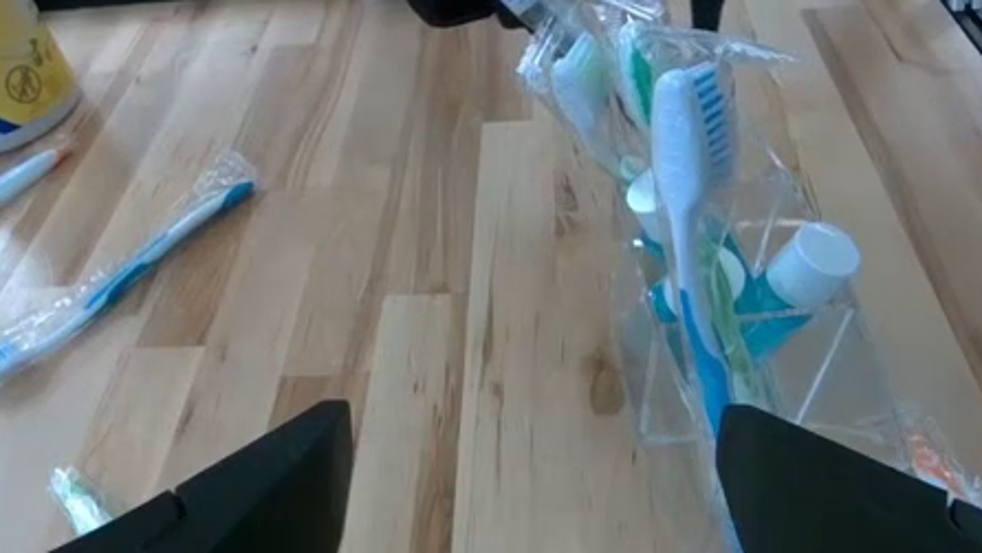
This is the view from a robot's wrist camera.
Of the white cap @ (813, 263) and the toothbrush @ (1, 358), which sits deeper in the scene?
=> The toothbrush is further.
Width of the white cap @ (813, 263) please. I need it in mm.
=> It's about 29 millimeters across.
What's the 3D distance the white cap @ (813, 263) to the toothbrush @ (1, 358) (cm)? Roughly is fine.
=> approx 37 centimeters
